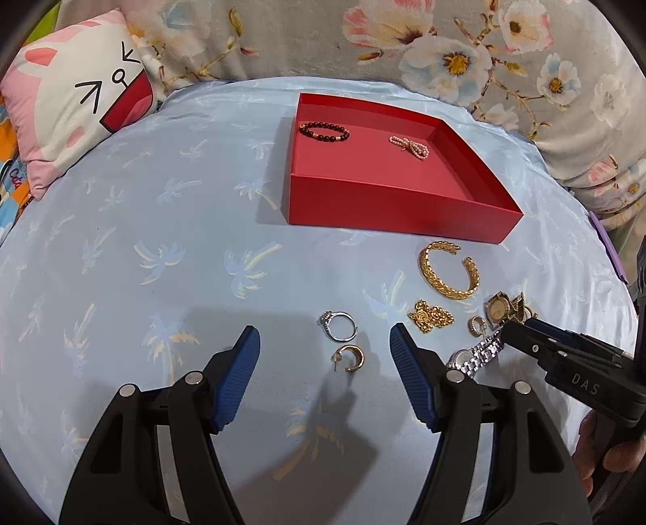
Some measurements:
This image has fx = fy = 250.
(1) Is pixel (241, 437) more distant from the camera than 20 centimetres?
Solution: No.
